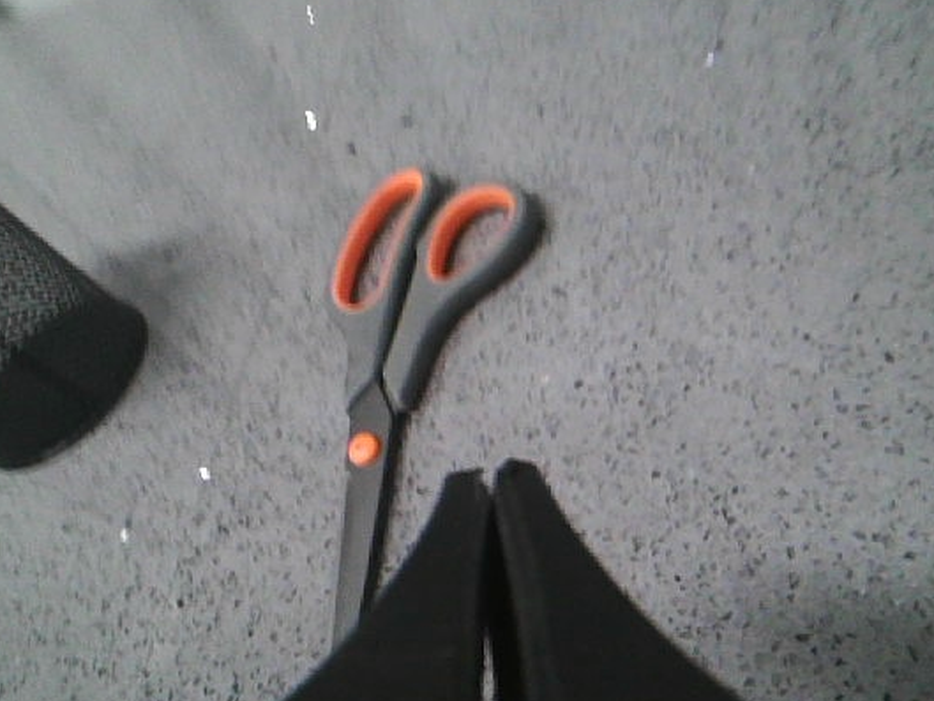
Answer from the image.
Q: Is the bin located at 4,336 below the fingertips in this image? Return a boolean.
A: False.
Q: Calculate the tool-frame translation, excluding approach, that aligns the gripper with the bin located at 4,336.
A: 17.5 cm left, 5.2 cm down.
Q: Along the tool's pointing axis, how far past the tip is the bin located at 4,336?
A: 19.3 cm.
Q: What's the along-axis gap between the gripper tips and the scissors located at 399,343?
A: 16.3 cm.
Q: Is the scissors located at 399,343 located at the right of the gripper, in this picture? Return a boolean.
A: False
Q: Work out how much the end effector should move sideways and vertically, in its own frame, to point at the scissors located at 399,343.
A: 3.0 cm left, 4.3 cm down.
